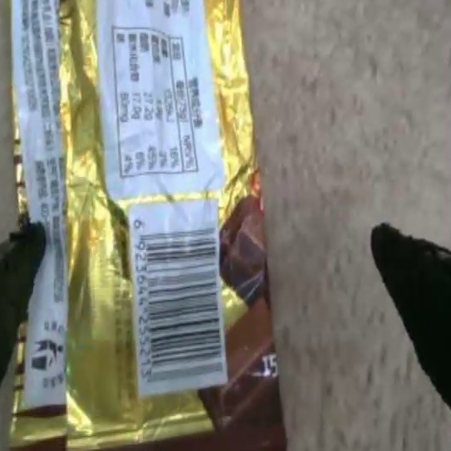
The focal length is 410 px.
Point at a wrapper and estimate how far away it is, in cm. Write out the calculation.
Pixel: (153, 391)
Opposite edges: (29, 215), (262, 213)
Apparent size = √((262 - 29)² + (215 - 213)²) = 233 px
Real size ≈ 7.4 cm
Depth = focal length × real size / apparent size = 410 × 7.4 / 233 = 13.0 cm
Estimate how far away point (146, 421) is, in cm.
12.1
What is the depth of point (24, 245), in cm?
11.0
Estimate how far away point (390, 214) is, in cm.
15.0
